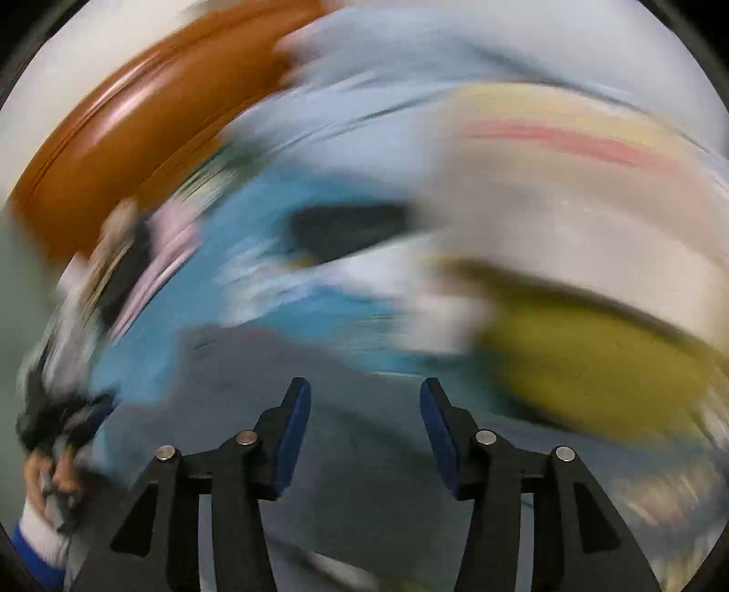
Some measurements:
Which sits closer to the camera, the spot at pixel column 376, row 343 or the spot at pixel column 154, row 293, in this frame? the spot at pixel column 376, row 343
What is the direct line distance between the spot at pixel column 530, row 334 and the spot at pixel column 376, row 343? 0.150 m
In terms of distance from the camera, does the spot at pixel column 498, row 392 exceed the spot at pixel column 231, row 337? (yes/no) no
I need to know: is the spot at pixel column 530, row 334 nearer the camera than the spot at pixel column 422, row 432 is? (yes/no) yes
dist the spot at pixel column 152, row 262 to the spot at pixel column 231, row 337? 0.306 m
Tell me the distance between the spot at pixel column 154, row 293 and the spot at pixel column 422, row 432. 0.556 m
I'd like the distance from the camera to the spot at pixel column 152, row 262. 0.440 m
